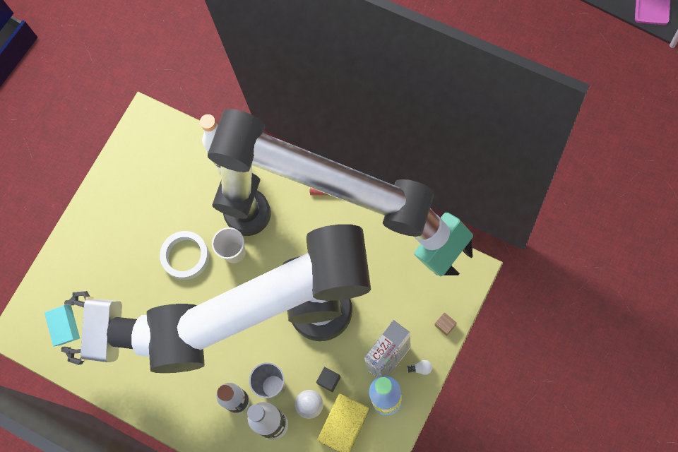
How far is the box @ (388, 350) from me, looking through this camera, in m? 1.82 m
When you look at this photo, can you tell me which of the two, the sponge @ (343, 424) or the spot at (343, 284), is positioned farther away from the camera that took it? the sponge @ (343, 424)
Tell which is farther away: the spot at (595, 370) or the bottle @ (267, 420). the spot at (595, 370)
farther from camera: the spot at (222, 34) or the ball @ (308, 404)? the spot at (222, 34)
How do the spot at (352, 163) and the spot at (332, 414) compare, which is closer to the camera? the spot at (332, 414)
Please estimate how far the sponge @ (343, 424) lies from the bottle @ (267, 420). (Unit: m) 0.19 m
Depth to the spot at (78, 292), please. (Unit: m) 1.87 m
Say the depth of the spot at (264, 200). (Unit: m) 2.08 m
